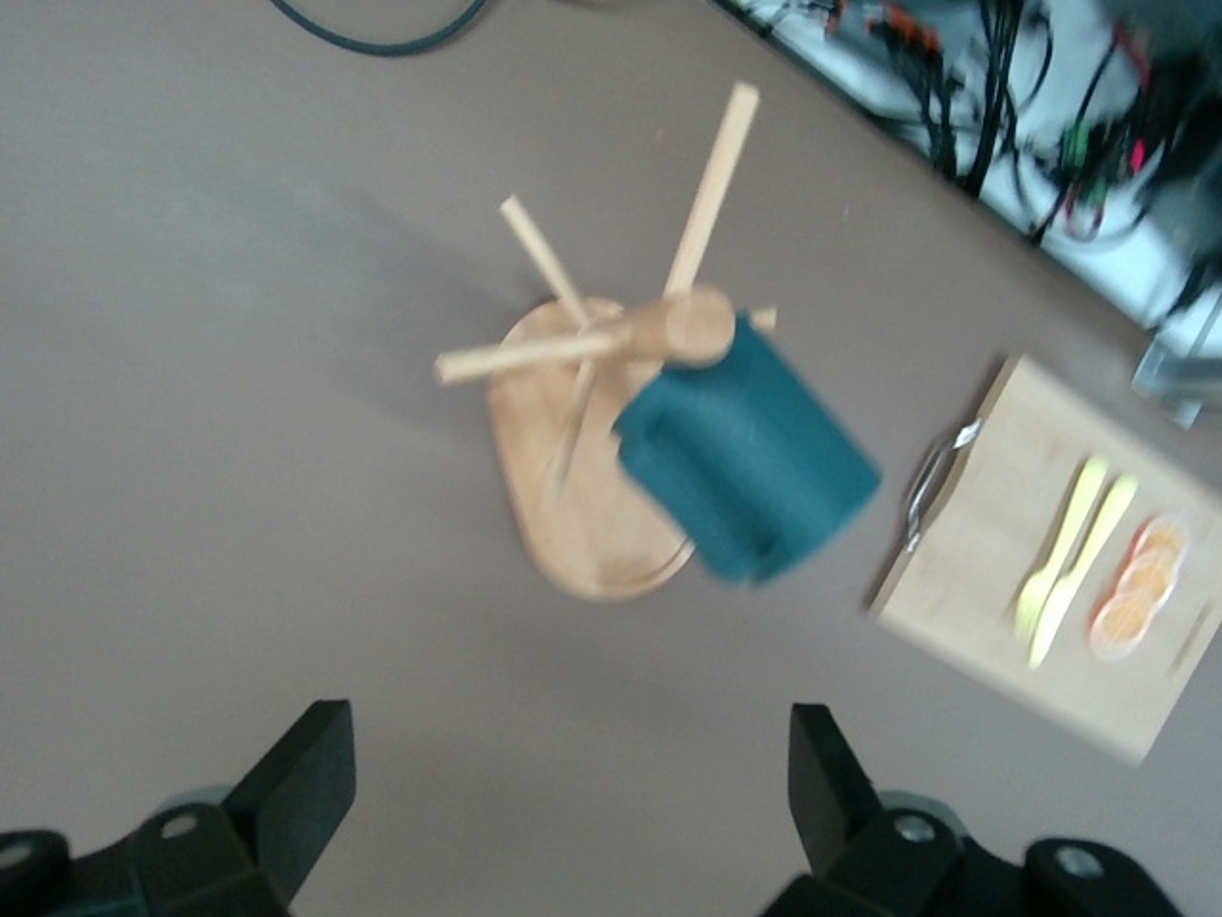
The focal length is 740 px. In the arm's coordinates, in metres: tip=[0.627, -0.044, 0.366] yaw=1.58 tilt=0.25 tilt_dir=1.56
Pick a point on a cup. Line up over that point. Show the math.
Cup: at (747, 459)
Spot straight below the gripper: (475, 510)
Gap right in the picture ≈ 0.094 m
Gap up in the picture ≈ 0.051 m
Picture right, in the arm's axes = (cos(yaw), sin(yaw)) = (cos(1.58), sin(1.58)) = (-0.009, 1.000)
Picture up, in the arm's axes = (-sin(yaw), cos(yaw)) = (-1.000, -0.009)
Move = gap right × picture right + gap up × picture up = 0.094 × (-0.009, 1.000) + 0.051 × (-1.000, -0.009) = (-0.052, 0.094) m
New position = tip + move = (0.627, -0.044) + (-0.052, 0.094) = (0.575, 0.050) m
Distance to move = √((-0.052)² + 0.094²) = 0.107 m
Lined up to begin with (within 0.02 m)? 0.107 ≥ 0.02, so no
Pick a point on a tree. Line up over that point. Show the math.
Tree: at (573, 518)
Spot straight below the gripper: (475, 510)
Gap right in the picture ≈ 0.068 m
Gap up in the picture ≈ -0.009 m
Picture right, in the arm's axes = (cos(yaw), sin(yaw)) = (cos(1.58), sin(1.58)) = (-0.009, 1.000)
Picture up, in the arm's axes = (-sin(yaw), cos(yaw)) = (-1.000, -0.009)
Move = gap right × picture right + gap up × picture up = 0.068 × (-0.009, 1.000) + (-0.009) × (-1.000, -0.009) = (0.008, 0.068) m
New position = tip + move = (0.627, -0.044) + (0.008, 0.068) = (0.635, 0.024) m
Distance to move = √(0.008² + 0.068²) = 0.068 m
Lined up to begin with (within 0.02 m)? 0.068 ≥ 0.02, so no
